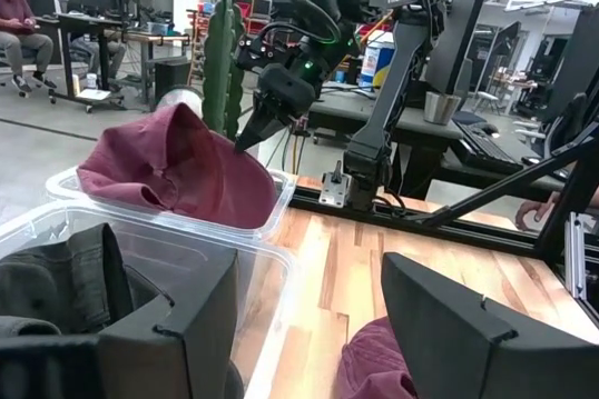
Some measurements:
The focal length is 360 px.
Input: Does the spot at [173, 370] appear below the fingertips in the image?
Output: Yes
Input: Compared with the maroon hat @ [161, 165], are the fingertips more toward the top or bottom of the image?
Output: Bottom
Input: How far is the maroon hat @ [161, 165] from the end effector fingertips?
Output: Approx. 34.3cm
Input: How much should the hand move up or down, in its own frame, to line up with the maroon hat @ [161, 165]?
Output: 4.4cm down
